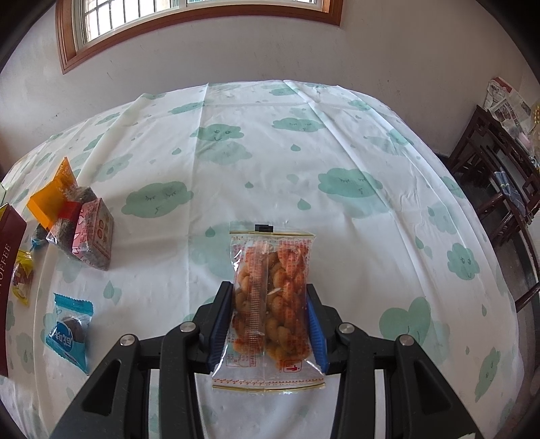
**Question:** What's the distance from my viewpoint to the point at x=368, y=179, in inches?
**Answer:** 7.7in

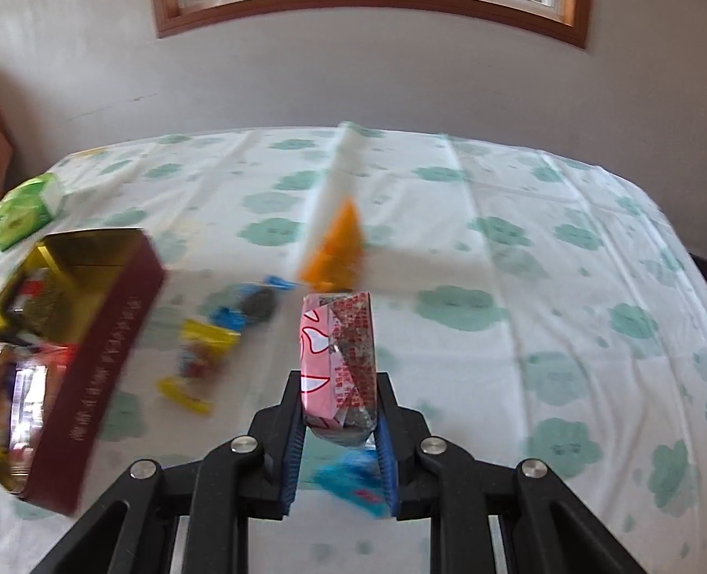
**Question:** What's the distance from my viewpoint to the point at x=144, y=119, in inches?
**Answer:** 44.0in

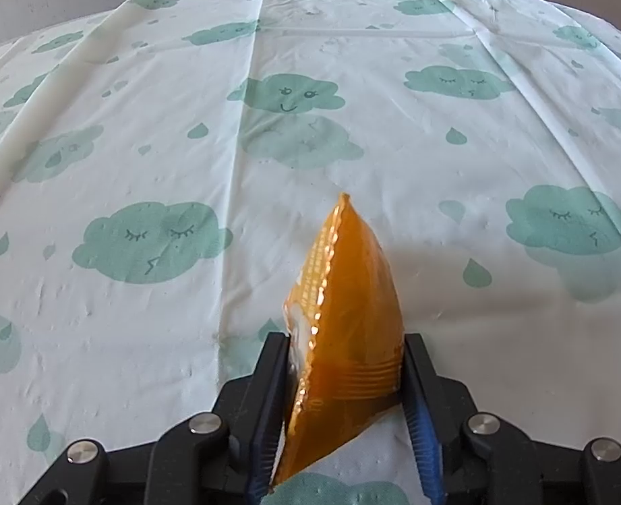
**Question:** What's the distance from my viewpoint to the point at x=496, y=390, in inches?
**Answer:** 4.7in

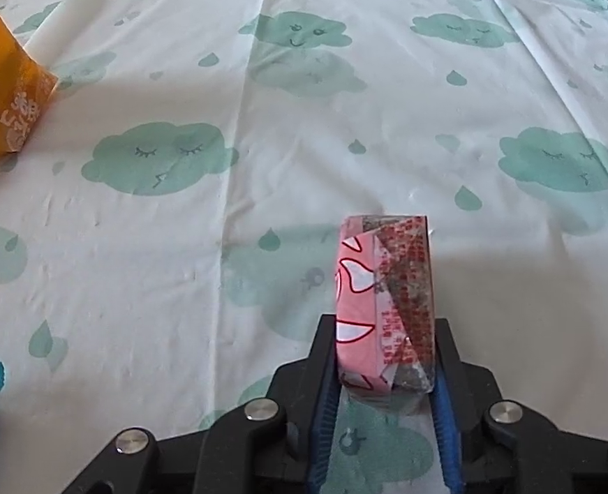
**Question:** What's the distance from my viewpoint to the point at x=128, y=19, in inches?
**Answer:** 10.0in

